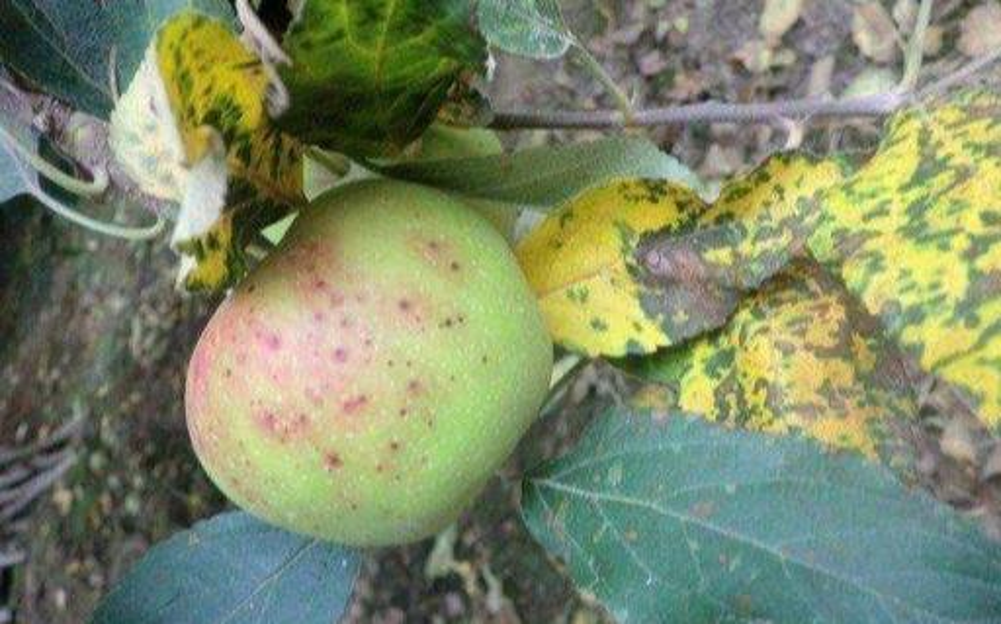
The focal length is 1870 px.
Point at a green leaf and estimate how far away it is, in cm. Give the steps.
Location: (546, 173)
Edges: (382, 173), (683, 165)
Span in the image = sqrt((683 - 382)**2 + (173 - 165)**2) = 301 px
True span ~ 6.1 cm
Depth = focal length * true span / span in the image = 1870 * 6.1 / 301 = 37.9 cm
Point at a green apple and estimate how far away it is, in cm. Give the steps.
Location: (370, 368)
Edges: (245, 505), (491, 227)
Span in the image = sqrt((491 - 245)**2 + (505 - 227)**2) = 371 px
True span ~ 6.7 cm
Depth = focal length * true span / span in the image = 1870 * 6.7 / 371 = 33.8 cm
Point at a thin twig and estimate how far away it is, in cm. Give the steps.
Location: (706, 114)
Edges: (491, 126), (906, 98)
Span in the image = sqrt((906 - 491)**2 + (126 - 98)**2) = 416 px
True span ~ 8.7 cm
Depth = focal length * true span / span in the image = 1870 * 8.7 / 416 = 39.1 cm
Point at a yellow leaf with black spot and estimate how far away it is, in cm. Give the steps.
Location: (667, 257)
Edges: (542, 300), (839, 178)
Span in the image = sqrt((839 - 542)**2 + (300 - 178)**2) = 321 px
True span ~ 6.3 cm
Depth = focal length * true span / span in the image = 1870 * 6.3 / 321 = 36.7 cm
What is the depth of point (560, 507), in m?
0.374
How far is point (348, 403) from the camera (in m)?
0.330
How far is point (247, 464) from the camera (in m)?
0.340
